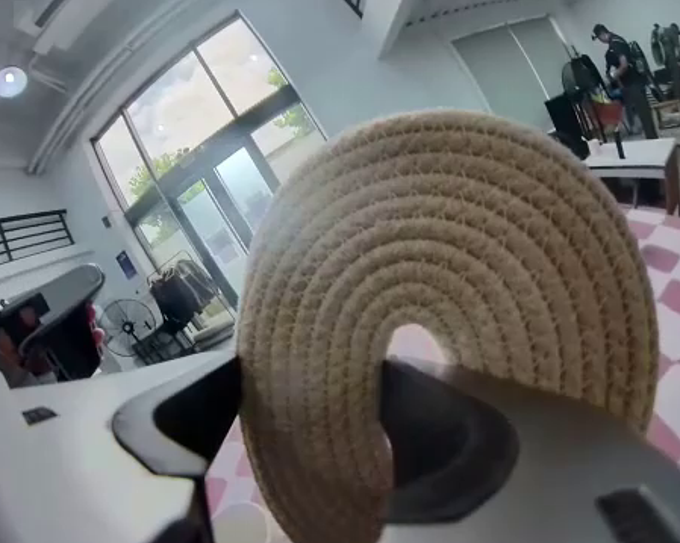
For the spot at pixel (202,241) versus the spot at pixel (409,93), the deeper object is the spot at pixel (202,241).
The image puts the spot at pixel (261,108) at a depth of 257 centimeters.
From the viewpoint of this photo, the spot at pixel (232,304) is 345 centimeters away.
The depth of the spot at pixel (179,353) is 318 centimeters.
The range from the camera to the spot at pixel (353,118) is 254 centimeters.
In this image, the depth of the spot at pixel (430,49) is roughly 225 centimeters.
